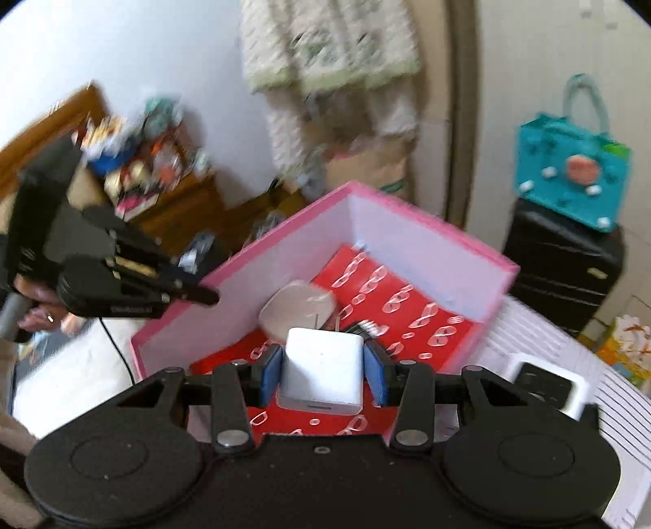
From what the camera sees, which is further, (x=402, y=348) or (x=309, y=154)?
(x=309, y=154)

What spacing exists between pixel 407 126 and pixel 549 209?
676mm

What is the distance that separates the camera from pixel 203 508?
3.7cm

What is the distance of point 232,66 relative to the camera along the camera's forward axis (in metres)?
1.12

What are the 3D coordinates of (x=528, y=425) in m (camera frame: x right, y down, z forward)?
(0.048, 0.033, 0.052)

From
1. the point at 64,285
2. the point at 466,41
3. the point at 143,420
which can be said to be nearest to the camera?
the point at 143,420

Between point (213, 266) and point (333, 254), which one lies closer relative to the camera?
point (333, 254)

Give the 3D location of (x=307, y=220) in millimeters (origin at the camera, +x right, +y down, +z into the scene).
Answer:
(-14, -66, 323)

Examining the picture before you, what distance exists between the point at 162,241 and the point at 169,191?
213 millimetres

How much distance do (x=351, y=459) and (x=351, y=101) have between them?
1434 mm

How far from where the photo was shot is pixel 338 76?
0.76 meters

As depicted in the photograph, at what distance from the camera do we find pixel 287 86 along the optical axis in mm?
780

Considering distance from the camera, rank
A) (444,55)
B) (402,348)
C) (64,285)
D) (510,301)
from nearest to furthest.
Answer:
1. (64,285)
2. (402,348)
3. (510,301)
4. (444,55)

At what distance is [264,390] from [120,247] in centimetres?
20.4

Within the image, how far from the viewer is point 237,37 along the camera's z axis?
102.3 centimetres

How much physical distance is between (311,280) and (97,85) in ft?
4.40

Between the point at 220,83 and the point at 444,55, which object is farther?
the point at 220,83

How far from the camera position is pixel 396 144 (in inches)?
42.00

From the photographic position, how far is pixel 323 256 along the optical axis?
14.66 inches

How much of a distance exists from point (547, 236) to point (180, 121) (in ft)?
4.64

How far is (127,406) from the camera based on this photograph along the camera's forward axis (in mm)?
66

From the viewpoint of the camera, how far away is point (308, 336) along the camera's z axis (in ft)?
0.47

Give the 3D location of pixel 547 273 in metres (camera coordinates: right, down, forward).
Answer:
(0.609, -0.022, 0.653)
